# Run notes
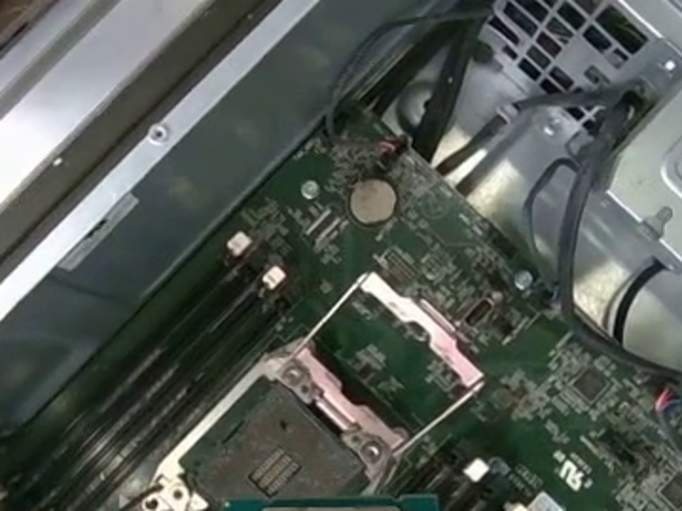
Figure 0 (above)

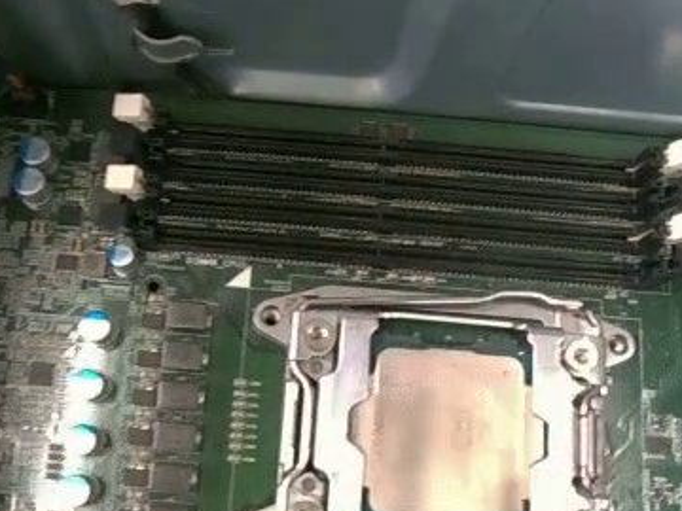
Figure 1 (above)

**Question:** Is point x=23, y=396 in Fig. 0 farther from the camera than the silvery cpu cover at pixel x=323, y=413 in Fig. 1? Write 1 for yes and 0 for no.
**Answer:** 1

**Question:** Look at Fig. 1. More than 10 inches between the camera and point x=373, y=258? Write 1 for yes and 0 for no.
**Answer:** 0

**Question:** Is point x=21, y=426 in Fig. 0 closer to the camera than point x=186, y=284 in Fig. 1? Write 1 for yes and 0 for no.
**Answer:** 0

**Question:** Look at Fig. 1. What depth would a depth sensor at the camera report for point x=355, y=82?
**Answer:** Around 8.5 inches

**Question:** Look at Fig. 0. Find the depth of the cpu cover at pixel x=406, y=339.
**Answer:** Around 12.9 inches

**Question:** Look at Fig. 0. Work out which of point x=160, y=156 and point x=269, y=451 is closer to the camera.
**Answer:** Point x=160, y=156

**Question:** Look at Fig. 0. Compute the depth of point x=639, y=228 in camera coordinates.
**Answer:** Around 10.2 inches

